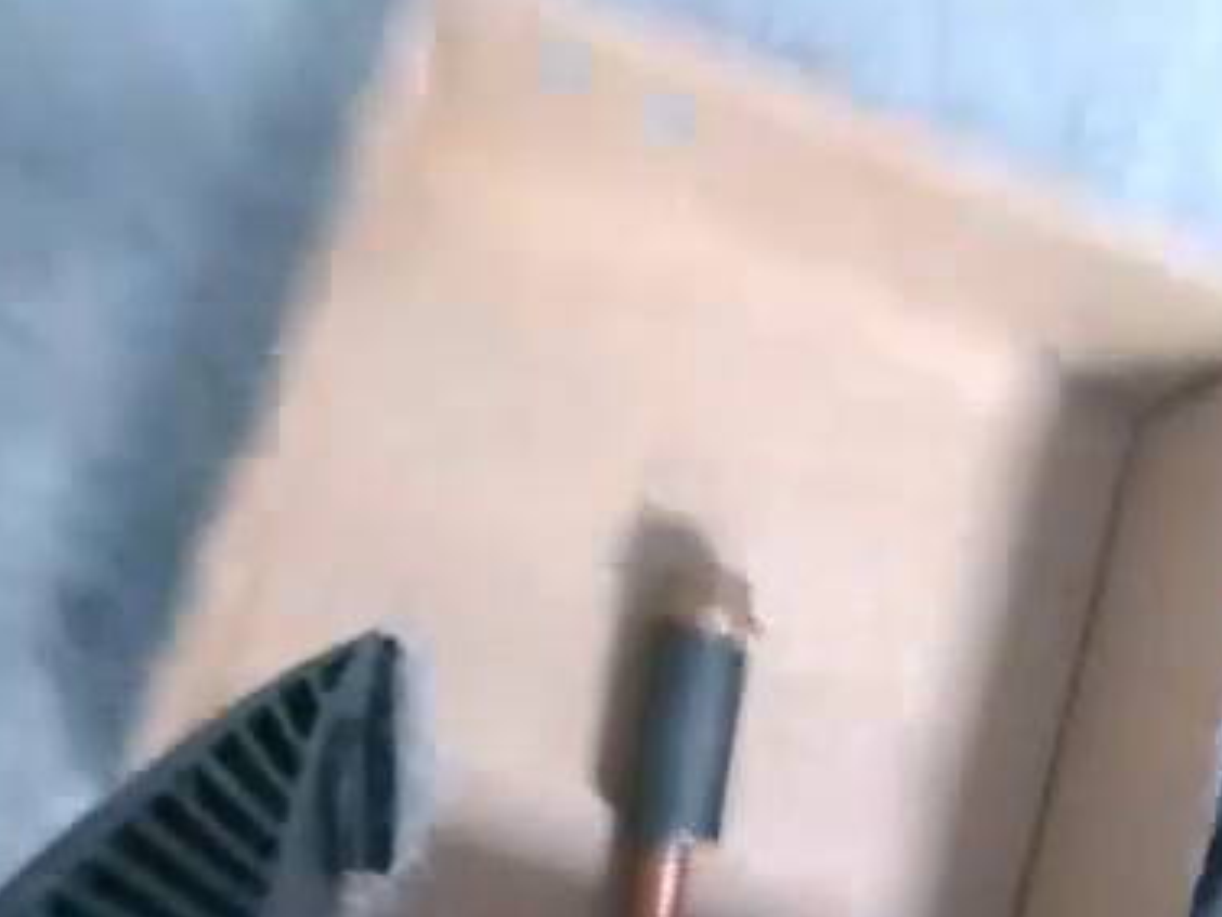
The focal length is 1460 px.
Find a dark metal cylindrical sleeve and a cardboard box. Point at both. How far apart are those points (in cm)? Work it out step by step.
Dark metal cylindrical sleeve: at (693, 664), depth ~ 24.3 cm
Cardboard box: at (641, 300), depth ~ 27.1 cm
Offset across the image ~ 6.3 cm
Depth offset = 27.1 - 24.3 = 2.8 cm
Total distance = sqrt(offset across the image**2 + depth offset**2) = sqrt(6.3**2 + 2.8**2) = 6.9 cm
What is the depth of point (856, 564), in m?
0.267
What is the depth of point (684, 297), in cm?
27.2
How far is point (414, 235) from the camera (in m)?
0.268
